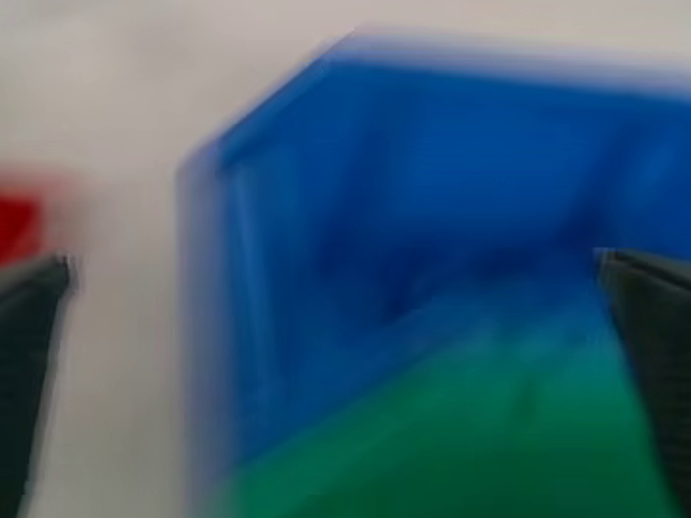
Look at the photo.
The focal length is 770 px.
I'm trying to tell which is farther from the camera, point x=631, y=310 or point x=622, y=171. Point x=622, y=171.
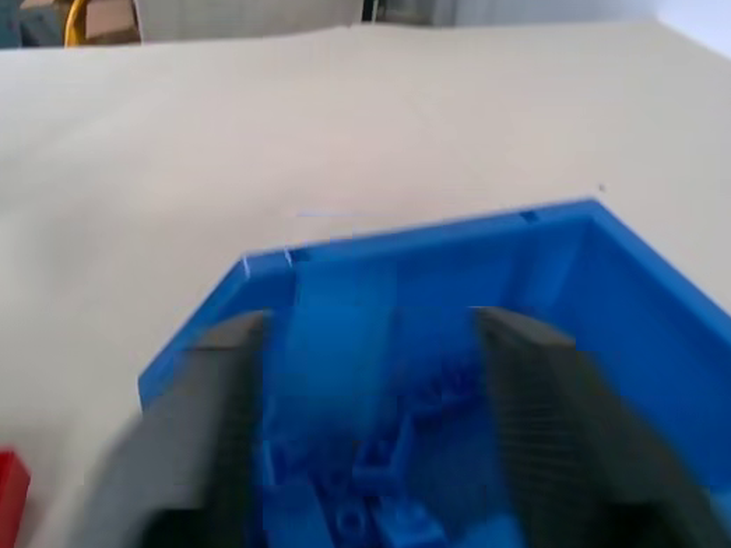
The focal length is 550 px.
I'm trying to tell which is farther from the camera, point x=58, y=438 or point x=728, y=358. Point x=58, y=438.
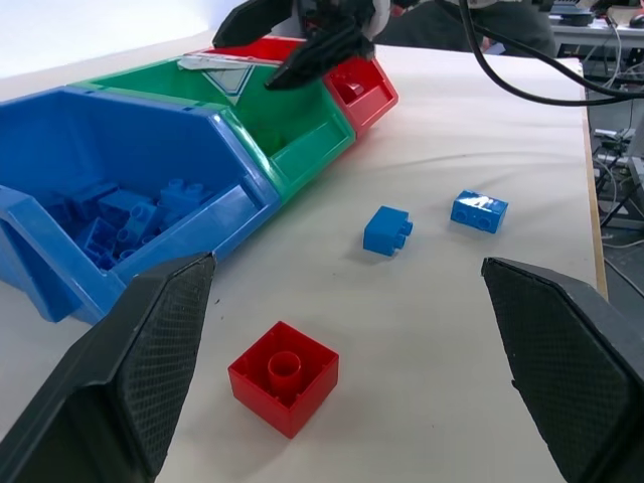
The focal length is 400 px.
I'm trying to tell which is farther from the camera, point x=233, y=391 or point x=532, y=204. Point x=532, y=204.
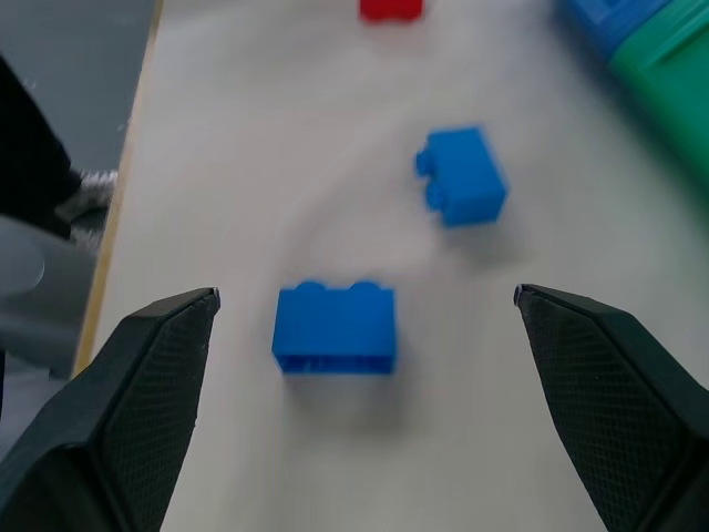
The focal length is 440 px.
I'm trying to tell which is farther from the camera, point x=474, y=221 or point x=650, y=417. Point x=474, y=221.
